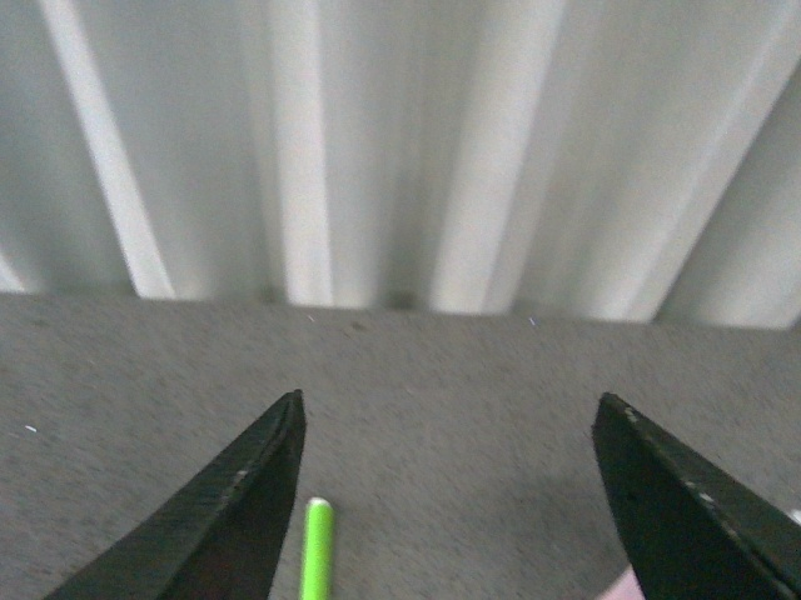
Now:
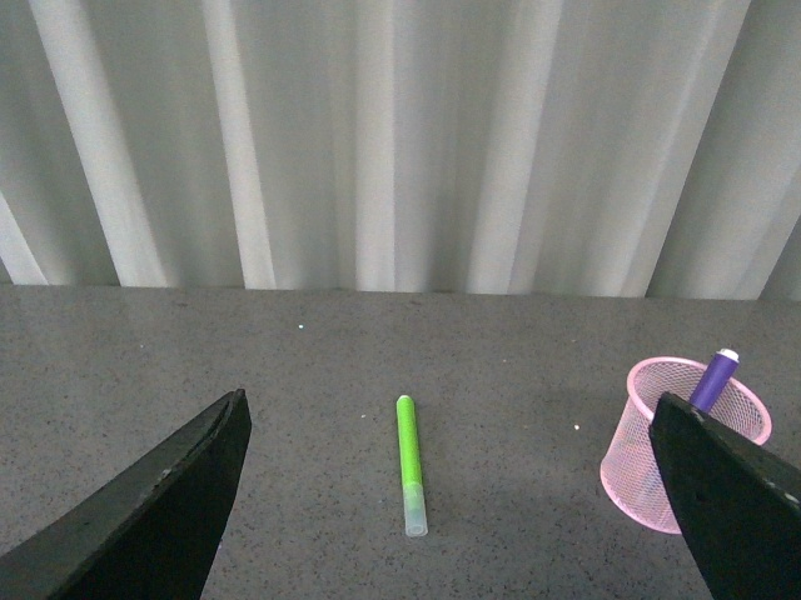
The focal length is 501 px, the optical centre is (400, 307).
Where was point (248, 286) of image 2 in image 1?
[140, 294]
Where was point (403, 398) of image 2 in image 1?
[317, 503]
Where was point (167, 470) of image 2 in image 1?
on the gripper
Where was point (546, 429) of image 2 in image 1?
[515, 553]
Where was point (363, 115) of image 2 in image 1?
[279, 70]
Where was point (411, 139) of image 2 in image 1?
[349, 110]
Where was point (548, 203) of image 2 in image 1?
[542, 203]
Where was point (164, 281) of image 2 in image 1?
[17, 284]
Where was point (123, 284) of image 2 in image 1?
out of view
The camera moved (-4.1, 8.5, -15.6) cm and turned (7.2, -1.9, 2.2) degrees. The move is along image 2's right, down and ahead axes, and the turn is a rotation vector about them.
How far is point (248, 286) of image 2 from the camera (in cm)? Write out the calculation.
Same point in image 1: (140, 294)
Lens distortion: small
Without the rotation = (140, 294) rotated by (-7.2, 1.9, -2.2) degrees = (160, 366)
Disparity in x = 160 − 248 = -88 px
Pixels from centre = 160 − 400 = -240 px
Depth = (focal length × move right − pixels from centre × move ahead) / disparity = (501 × (-4.1) − (-240) × (-15.6)) / (-88) = (-2054.1 − 3744) / (-88) = -5798.1 / (-88) = 65.9 cm
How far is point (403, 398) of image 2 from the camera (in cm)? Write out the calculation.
Same point in image 1: (317, 503)
Lens distortion: small
Without the rotation = (317, 503) rotated by (-7.2, 1.9, -2.2) degrees = (339, 582)
Disparity in y = 582 − 398 = 184 px
Pixels from centre = 582 − 307 = 275 px
Depth = (focal length × move down − pixels from centre × move ahead) / disparity = (501 × 8.5 − 275 × (-15.6)) / 184 = (4258.5 − (-4290)) / 184 = 8548.5 / 184 = 46.5 cm
